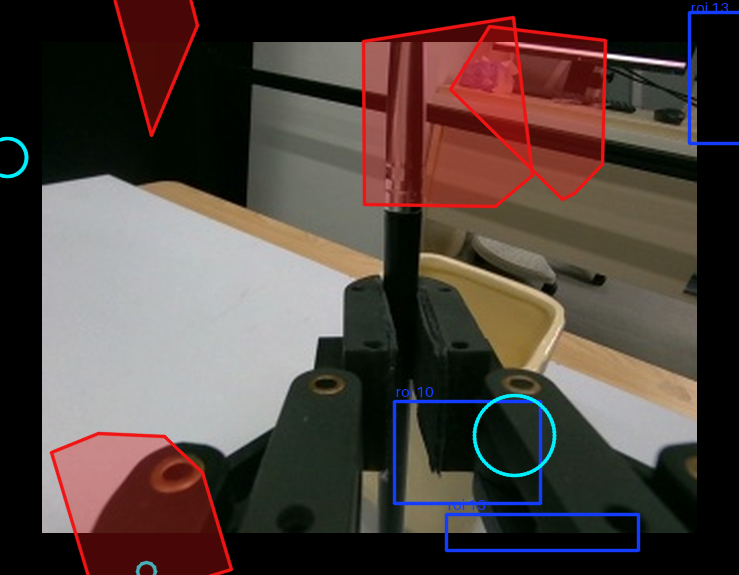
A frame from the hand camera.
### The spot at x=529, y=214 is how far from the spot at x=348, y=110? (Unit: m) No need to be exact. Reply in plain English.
I get 0.70 m.

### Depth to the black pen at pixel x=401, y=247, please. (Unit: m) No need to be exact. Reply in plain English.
0.08 m or so.

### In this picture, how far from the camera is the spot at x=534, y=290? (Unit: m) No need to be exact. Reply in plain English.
About 0.22 m from the camera.

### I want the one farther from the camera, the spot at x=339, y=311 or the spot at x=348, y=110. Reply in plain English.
The spot at x=348, y=110 is deeper.

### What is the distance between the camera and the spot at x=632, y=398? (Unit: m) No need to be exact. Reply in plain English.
The camera is 0.33 m from the spot at x=632, y=398.

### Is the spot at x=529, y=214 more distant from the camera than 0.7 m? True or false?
True

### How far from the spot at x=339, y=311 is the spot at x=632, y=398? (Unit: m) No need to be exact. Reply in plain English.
Roughly 0.23 m in a straight line.

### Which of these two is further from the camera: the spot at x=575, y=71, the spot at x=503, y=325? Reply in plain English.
The spot at x=575, y=71 is the more distant one.

